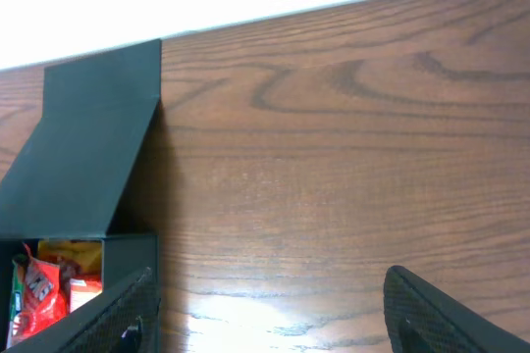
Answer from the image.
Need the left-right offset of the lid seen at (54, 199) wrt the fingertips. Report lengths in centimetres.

left 23.2 cm

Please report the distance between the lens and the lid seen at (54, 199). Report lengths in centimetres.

34.4 cm

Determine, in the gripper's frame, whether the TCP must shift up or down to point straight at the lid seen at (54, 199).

down

